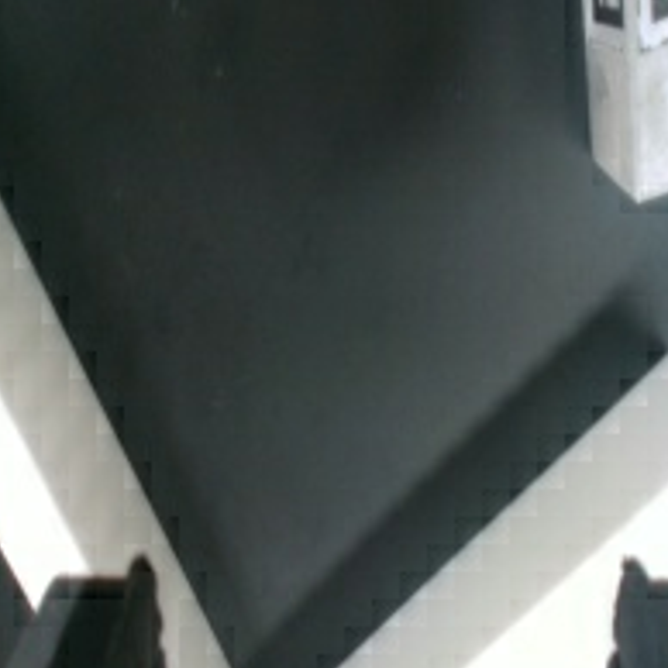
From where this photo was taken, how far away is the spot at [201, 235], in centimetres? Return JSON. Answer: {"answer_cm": 16.3}
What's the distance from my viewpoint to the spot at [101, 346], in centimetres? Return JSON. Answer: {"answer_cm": 17.3}
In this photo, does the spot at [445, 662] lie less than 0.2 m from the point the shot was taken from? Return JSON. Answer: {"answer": true}
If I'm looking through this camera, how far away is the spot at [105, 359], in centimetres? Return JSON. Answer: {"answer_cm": 17.4}
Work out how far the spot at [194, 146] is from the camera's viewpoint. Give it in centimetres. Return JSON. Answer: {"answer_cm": 15.8}
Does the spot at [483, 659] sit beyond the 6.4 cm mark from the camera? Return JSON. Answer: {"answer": true}
